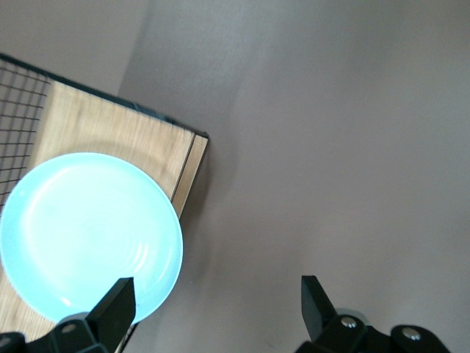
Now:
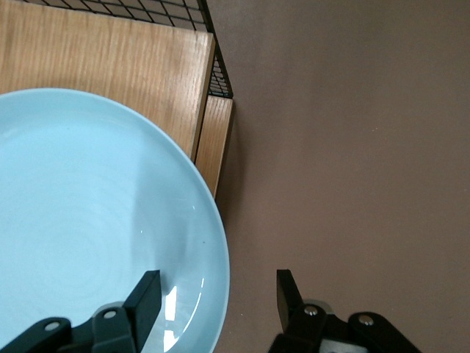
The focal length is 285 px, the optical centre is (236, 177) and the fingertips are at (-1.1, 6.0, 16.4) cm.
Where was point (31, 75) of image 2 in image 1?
[89, 135]
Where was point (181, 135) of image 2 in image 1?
[168, 184]
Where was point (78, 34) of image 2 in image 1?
[119, 118]
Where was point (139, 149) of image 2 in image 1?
[144, 189]
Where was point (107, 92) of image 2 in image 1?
[131, 153]
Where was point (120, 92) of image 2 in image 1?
[138, 155]
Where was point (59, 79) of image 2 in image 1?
[104, 141]
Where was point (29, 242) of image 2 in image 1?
[77, 228]
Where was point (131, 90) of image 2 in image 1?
[144, 155]
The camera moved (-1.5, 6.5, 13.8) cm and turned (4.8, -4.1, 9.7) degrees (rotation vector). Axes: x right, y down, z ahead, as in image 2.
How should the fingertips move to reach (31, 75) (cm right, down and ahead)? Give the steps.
Match in image 1: (89, 135)
Lens distortion: small
Corrected for the turn = (89, 135) rotated by (-4.8, 4.1, -9.7) degrees = (112, 183)
Parallax in y = 183 - 75 = 108 px
Pixels from centre = 183 - 177 = 6 px
Depth = (focal length × move down - pixels from centre × move ahead) / parallax = (285 × 6.5 - 6 × 13.8) / 108 = (1852.5 - 82.8) / 108 = 1769.7 / 108 = 16.4 cm
Right of the camera ≈ -12.0 cm
Down from the camera ≈ -6.0 cm
From the fingertips = (right, down, depth) - fingertips = (-12.0, -6.0, 16.4) - (-1.1, 6.0, 16.4) = (-10.9, -12.0, 0.0) cm
Between the fingers? no
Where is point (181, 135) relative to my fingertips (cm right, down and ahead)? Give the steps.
Match in image 1: (168, 184)
Lens distortion: small
Corrected for the turn = (168, 184) rotated by (-4.8, 4.1, -9.7) degrees = (193, 217)
Parallax in y = 217 - 135 = 82 px
Pixels from centre = 217 - 177 = 40 px
Depth = (focal length × move down - pixels from centre × move ahead) / parallax = (285 × 6.5 - 40 × 13.8) / 82 = (1852.5 - 552) / 82 = 1300.5 / 82 = 15.9 cm
Right of the camera = (x - centre x) × depth / focal length = (181 - 236) × 15.9 / 285 = -3.1 cm
Down from the camera = (y - centre y) × depth / focal length = (135 - 177) × 15.9 / 285 = -2.3 cm
From the fingertips = (right, down, depth) - fingertips = (-3.1, -2.3, 15.9) - (-1.1, 6.0, 16.4) = (-2.0, -8.3, -0.5) cm
Between the fingers? no
